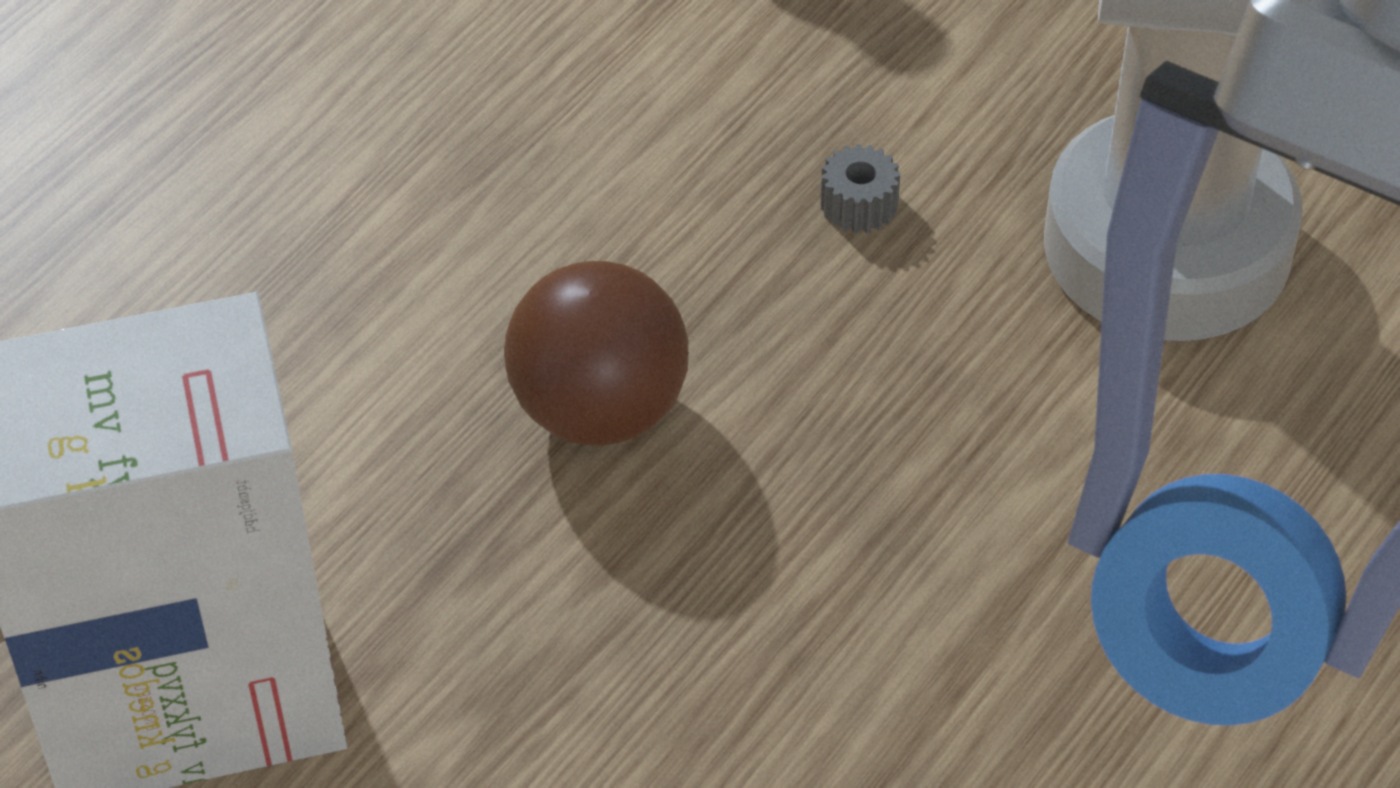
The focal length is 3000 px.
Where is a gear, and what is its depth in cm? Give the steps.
Location: (860, 188)
Edge pixels: (858, 231), (861, 147)
Size in the image = sqrt((861 - 858)^2 + (231 - 147)^2) = 84 px
Actual size ≈ 3.3 cm
Depth = focal length * actual size / size in the image = 3000 * 3.3 / 84 = 117.9 cm
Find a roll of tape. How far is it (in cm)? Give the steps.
Location: (1186, 655)
Edge pixels: (1145, 698), (1293, 501)
Size in the image = sqrt((1293 - 1145)^2 + (698 - 501)^2) = 246 px
Actual size ≈ 6.3 cm
Depth = focal length * actual size / size in the image = 3000 * 6.3 / 246 = 76.8 cm
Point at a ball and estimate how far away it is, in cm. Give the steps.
Location: (596, 352)
Edge pixels: (504, 353), (688, 353)
Size in the image = 688 - 504 = 184 px
Actual size ≈ 6.5 cm
Depth = focal length * actual size / size in the image = 3000 * 6.5 / 184 = 106.0 cm
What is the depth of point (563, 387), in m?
1.054
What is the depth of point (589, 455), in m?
1.096
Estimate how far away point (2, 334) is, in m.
1.132
